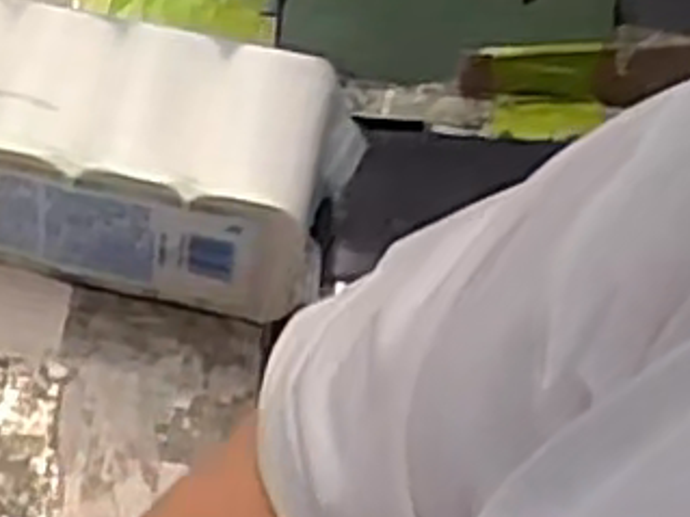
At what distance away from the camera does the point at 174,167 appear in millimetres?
697

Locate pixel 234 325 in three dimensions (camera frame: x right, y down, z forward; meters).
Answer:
(-0.062, 0.037, 0.746)

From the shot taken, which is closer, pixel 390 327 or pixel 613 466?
pixel 613 466

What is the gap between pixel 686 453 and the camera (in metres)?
0.266

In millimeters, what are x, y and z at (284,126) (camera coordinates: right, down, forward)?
(-34, -74, 756)

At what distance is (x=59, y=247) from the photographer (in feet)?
2.380

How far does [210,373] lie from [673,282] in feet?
1.519

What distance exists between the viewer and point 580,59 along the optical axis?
0.917 metres

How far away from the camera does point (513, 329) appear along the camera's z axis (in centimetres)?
33.3

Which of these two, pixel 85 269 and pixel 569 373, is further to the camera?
pixel 85 269

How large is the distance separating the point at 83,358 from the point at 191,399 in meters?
0.063

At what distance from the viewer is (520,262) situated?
349mm

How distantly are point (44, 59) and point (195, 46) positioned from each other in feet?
0.294

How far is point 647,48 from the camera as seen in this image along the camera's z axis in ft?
3.005

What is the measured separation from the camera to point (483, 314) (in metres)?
0.351

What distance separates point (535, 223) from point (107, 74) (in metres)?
0.435

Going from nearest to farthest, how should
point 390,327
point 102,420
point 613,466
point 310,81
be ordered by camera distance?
point 613,466 → point 390,327 → point 102,420 → point 310,81

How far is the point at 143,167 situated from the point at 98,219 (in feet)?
0.138

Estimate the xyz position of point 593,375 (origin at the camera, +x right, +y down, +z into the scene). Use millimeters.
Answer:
(51, 24, 295)

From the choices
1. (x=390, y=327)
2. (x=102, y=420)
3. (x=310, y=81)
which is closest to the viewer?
(x=390, y=327)

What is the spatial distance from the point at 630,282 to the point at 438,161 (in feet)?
1.888

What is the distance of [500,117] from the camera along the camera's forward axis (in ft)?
2.947

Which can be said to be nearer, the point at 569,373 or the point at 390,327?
the point at 569,373
